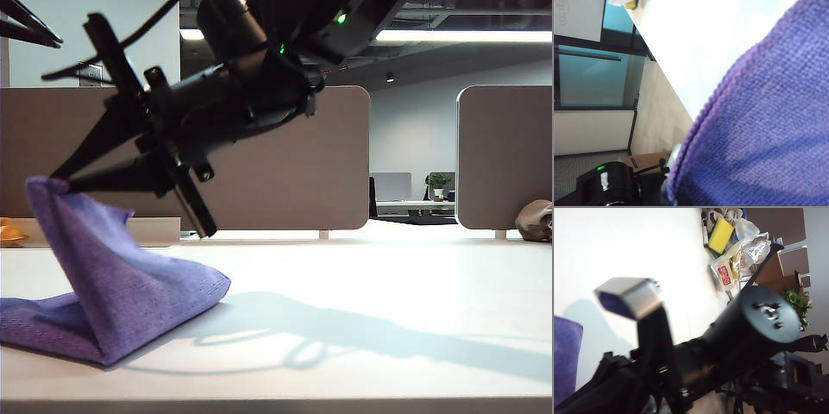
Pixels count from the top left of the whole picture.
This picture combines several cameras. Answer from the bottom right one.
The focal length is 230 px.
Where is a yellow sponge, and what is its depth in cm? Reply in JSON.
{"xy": [721, 235], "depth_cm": 82.8}
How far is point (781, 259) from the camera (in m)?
2.020
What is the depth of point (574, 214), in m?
0.351
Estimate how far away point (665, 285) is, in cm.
54.5
